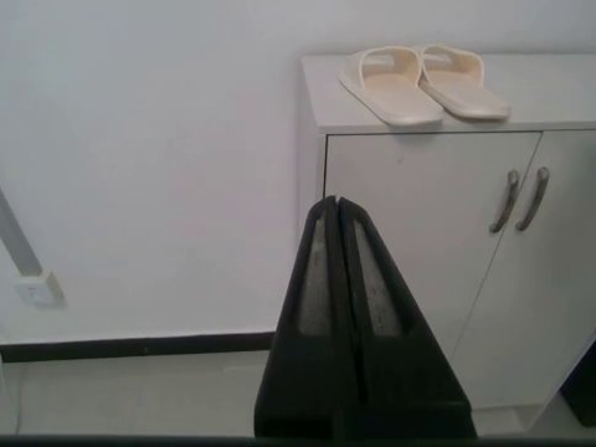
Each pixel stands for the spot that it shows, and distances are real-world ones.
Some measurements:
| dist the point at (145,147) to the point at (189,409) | 69.0 centimetres |
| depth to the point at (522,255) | 63.4 centimetres |
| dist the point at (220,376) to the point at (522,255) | 83.9 centimetres |
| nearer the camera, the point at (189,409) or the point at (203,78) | the point at (203,78) |
